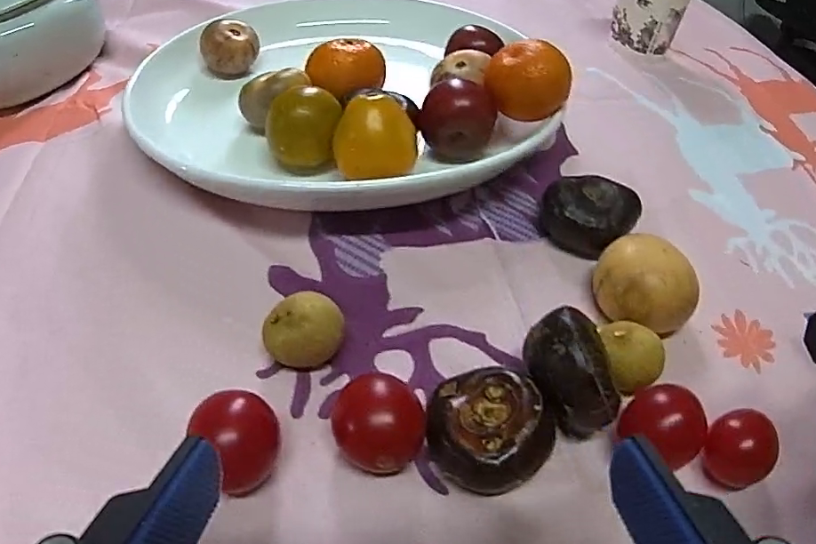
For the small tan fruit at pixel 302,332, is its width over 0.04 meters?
no

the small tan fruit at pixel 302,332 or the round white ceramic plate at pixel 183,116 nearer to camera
small tan fruit

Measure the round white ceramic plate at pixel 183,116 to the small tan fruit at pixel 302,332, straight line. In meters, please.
0.184

